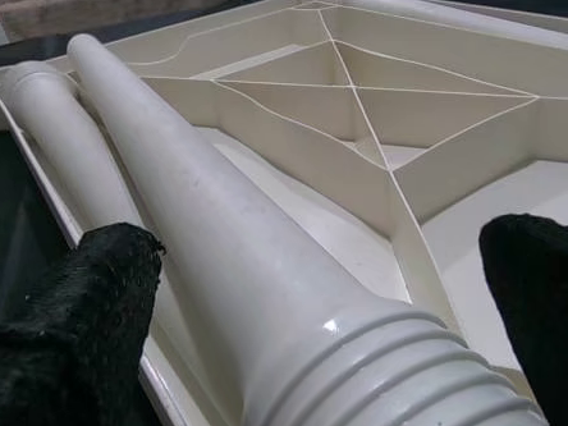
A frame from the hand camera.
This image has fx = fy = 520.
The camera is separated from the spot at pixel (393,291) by 197 mm.
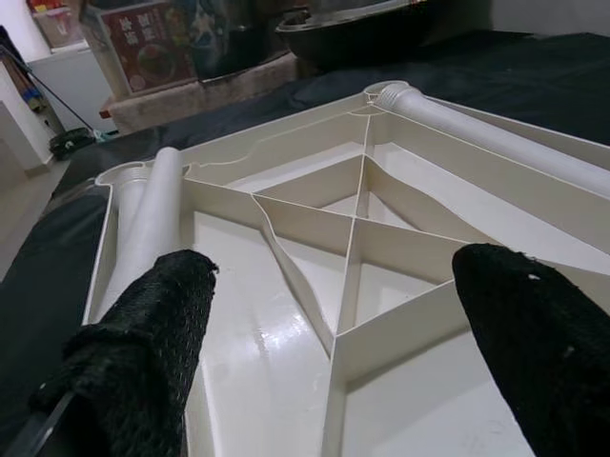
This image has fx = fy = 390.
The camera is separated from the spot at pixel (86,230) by 402 mm.
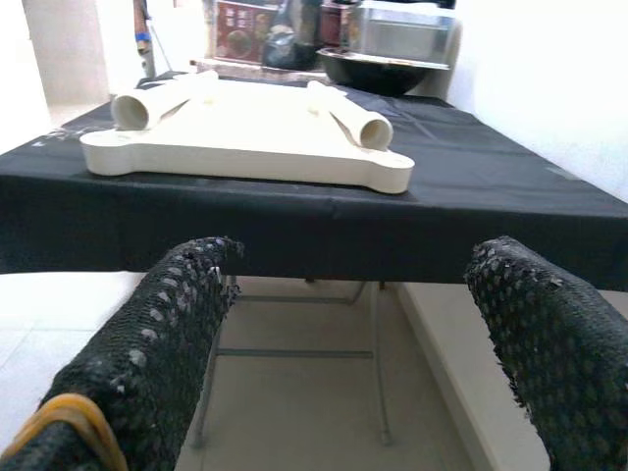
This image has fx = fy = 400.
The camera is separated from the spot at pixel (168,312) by 68 mm.
